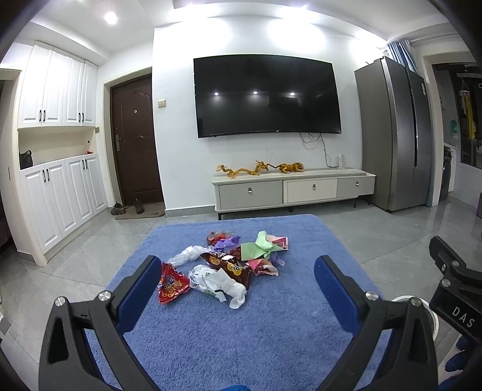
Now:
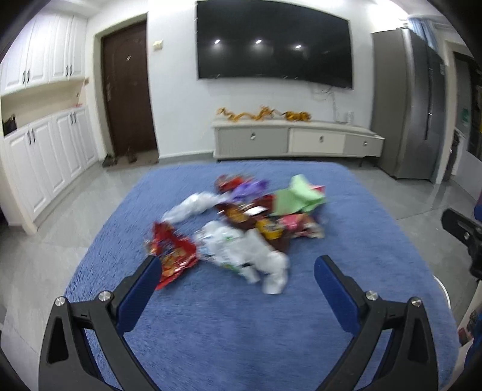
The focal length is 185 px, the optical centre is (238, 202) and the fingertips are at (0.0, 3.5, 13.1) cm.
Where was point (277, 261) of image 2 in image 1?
[239, 289]
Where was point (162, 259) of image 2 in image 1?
[166, 287]
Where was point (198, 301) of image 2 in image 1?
[187, 312]
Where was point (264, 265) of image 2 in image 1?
[230, 291]
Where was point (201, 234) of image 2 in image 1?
[192, 272]
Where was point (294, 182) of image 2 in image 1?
[258, 237]
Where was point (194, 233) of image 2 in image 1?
[189, 272]
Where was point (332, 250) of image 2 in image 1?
[285, 283]
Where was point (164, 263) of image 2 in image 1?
[167, 290]
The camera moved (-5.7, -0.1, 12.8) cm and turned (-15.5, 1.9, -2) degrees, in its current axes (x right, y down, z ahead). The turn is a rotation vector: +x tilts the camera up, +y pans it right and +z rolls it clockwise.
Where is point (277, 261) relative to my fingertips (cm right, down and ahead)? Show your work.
Same point in image 1: (239, 289)
Lens distortion: small
With the camera's turn undone = (239, 289) rotated by (15.5, -1.9, 2) degrees = (231, 233)
Disparity in x = 231 - 277 = -46 px
Pixels from centre = 231 - 238 = -7 px
Depth = (focal length * move right - pixels from centre * move ahead) / disparity = (185 * (-5.7) - (-7) * 12.8) / (-46) = (-1054.5 - (-89.6)) / (-46) = -964.9 / (-46) = 21.0 cm
Right of the camera: about 4.7 cm
Down from the camera: about 7.0 cm
Offset = (right, down, depth) - fingertips = (4.7, 7.0, 21.0) - (0.0, 3.5, 13.1) = (4.7, 3.5, 7.9) cm
Between the fingers? no
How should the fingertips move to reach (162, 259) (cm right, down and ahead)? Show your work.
Same point in image 1: (166, 287)
Lens distortion: too large to triangulate
Depth: about 20.8 cm
Right of the camera: about -9.3 cm
Down from the camera: about 7.1 cm
Offset = (right, down, depth) - fingertips = (-9.3, 7.1, 20.8) - (0.0, 3.5, 13.1) = (-9.3, 3.6, 7.7) cm
Between the fingers? no
